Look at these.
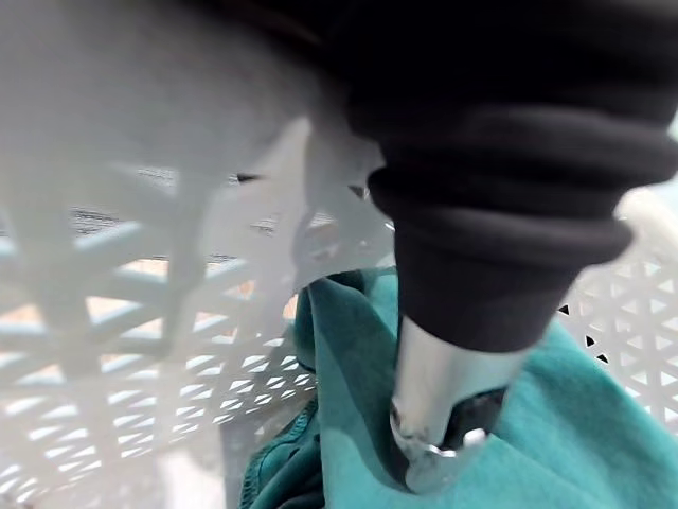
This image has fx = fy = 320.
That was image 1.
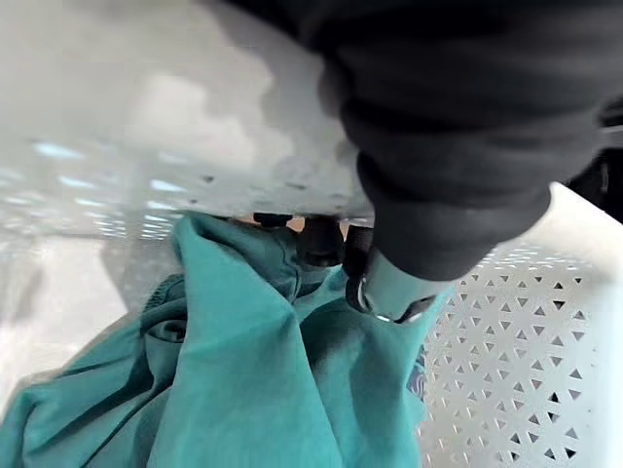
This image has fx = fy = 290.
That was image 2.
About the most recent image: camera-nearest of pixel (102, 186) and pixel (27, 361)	Pixel (102, 186).
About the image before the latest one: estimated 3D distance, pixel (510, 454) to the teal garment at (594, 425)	1.5 in.
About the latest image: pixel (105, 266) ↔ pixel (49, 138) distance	5.5 in.
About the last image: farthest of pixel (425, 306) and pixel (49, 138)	Pixel (425, 306).
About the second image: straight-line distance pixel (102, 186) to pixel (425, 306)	4.5 in.
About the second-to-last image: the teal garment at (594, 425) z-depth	4.2 in.
